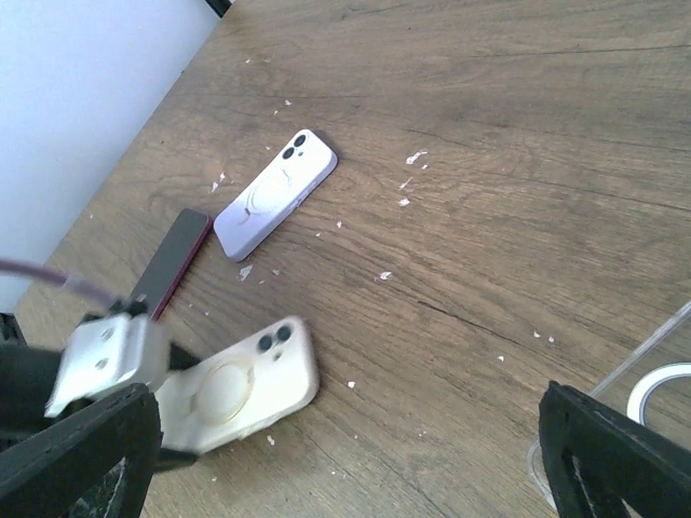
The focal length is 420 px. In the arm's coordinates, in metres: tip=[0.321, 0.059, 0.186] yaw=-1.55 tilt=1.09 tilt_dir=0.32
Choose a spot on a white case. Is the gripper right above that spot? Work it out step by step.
White case: at (214, 404)
Where the gripper would land: (512, 477)
Gap right in the image ≈ -0.205 m
Gap up in the image ≈ 0.057 m
Image right, in the arm's axes = (cos(yaw), sin(yaw)) = (cos(-1.55), sin(-1.55)) = (0.021, -1.000)
Image up, in the arm's axes = (-sin(yaw), cos(yaw)) = (1.000, 0.021)
Move = gap right × image right + gap up × image up = -0.205 × (0.021, -1.000) + 0.057 × (1.000, 0.021) = (0.053, 0.206) m
Goal = tip + move = (0.321, 0.059) + (0.053, 0.206) = (0.374, 0.265) m
Distance to move = √(0.053² + 0.206²) = 0.213 m
Lined up (within 0.02 m)? 0.213 ≥ 0.02, so no
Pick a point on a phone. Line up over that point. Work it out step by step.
Phone: at (306, 161)
Where the gripper would land: (512, 477)
Gap right in the image ≈ -0.141 m
Gap up in the image ≈ 0.292 m
Image right, in the arm's axes = (cos(yaw), sin(yaw)) = (cos(-1.55), sin(-1.55)) = (0.021, -1.000)
Image up, in the arm's axes = (-sin(yaw), cos(yaw)) = (1.000, 0.021)
Move = gap right × image right + gap up × image up = -0.141 × (0.021, -1.000) + 0.292 × (1.000, 0.021) = (0.289, 0.147) m
Goal = tip + move = (0.321, 0.059) + (0.289, 0.147) = (0.610, 0.206) m
Distance to move = √(0.289² + 0.147²) = 0.324 m
Already lined up (within 0.02 m)? 0.324 ≥ 0.02, so no
